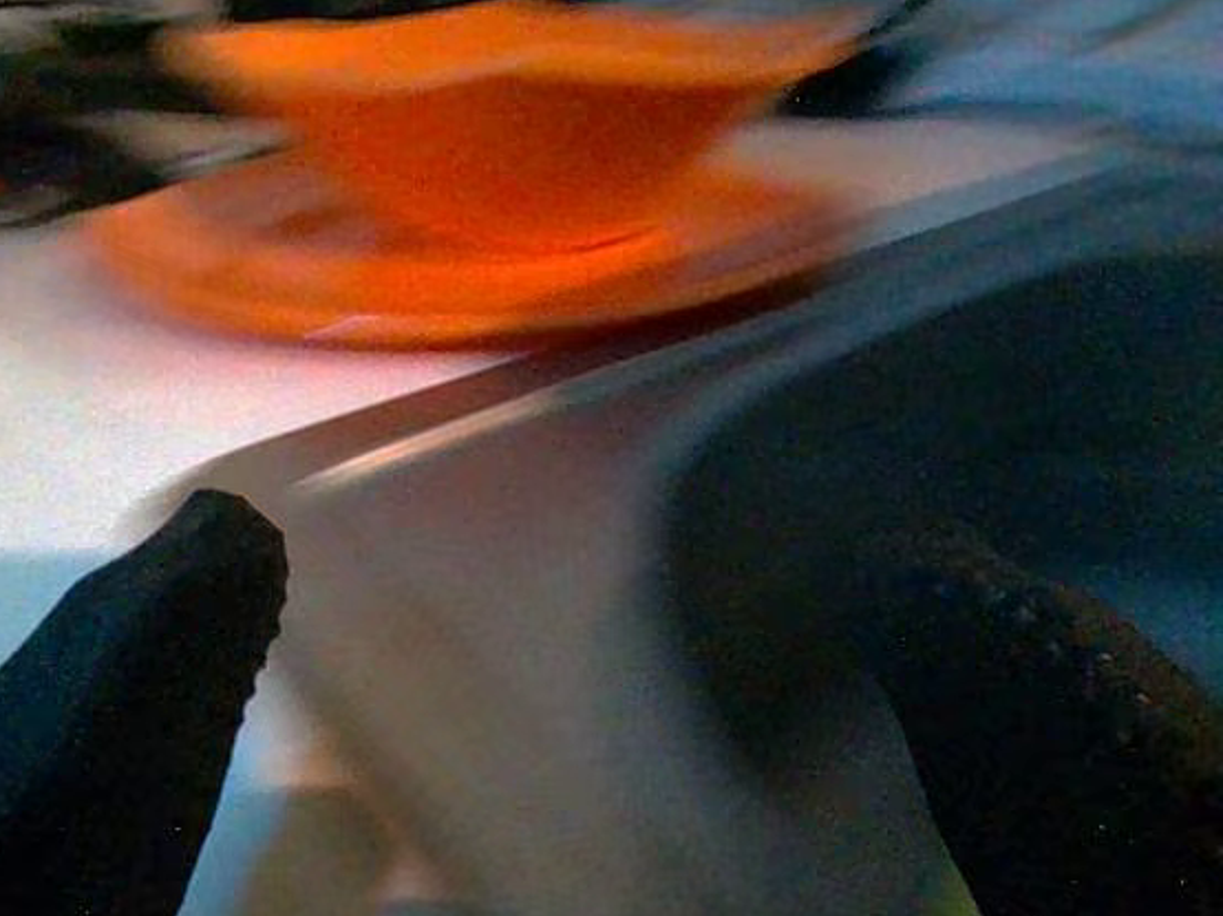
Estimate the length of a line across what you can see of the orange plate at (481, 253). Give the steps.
Physical span ≈ 19.8 cm
Edge pixels: (93, 244), (821, 262)
Span in the image = √((821 - 93)² + (262 - 244)²) = 728 px
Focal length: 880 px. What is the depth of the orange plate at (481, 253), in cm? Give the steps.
Depth = focal length × physical span / span in the image = 880 × 19.8 / 728 = 23.9 cm
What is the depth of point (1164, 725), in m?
0.062
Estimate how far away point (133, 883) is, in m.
0.068
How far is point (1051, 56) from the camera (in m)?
0.425
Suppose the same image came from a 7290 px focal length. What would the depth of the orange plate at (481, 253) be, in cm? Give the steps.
Depth = focal length × physical span / span in the image = 7290 × 19.8 / 728 = 198.3 cm
